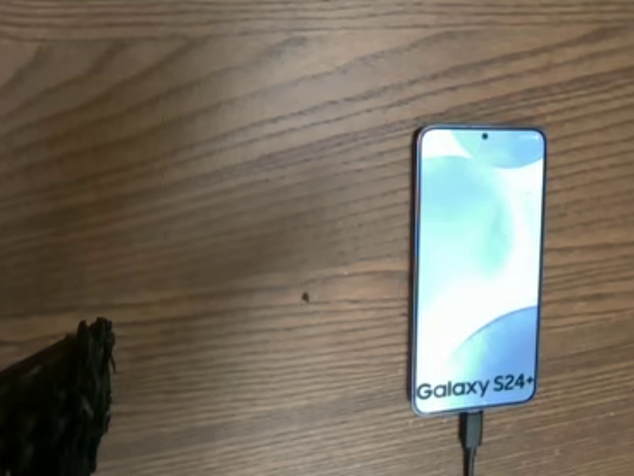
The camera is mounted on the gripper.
Prompt: Estimate how much forward motion is left before the fingertips draw even with the phone.
Response: Around 18.7 centimeters to go.

Prompt: to reach the phone do the jaws go right?
Response: yes

